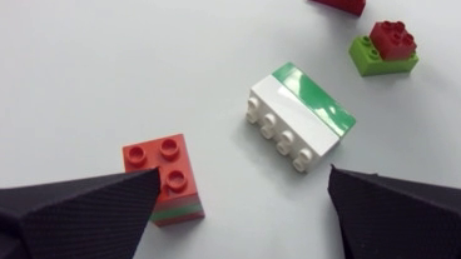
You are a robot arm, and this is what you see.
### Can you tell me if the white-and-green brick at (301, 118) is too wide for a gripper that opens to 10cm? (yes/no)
No.

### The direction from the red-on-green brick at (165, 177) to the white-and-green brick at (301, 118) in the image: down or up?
Up.

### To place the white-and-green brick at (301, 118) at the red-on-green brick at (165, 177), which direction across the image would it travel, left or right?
Left.

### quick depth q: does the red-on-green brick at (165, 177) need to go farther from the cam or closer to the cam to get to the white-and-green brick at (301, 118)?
Farther.

